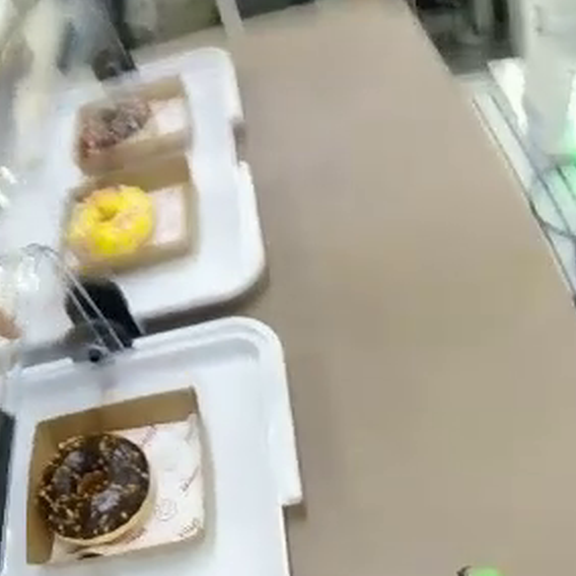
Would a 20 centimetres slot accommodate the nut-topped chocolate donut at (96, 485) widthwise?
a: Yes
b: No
a
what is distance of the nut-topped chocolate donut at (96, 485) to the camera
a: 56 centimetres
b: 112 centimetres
a
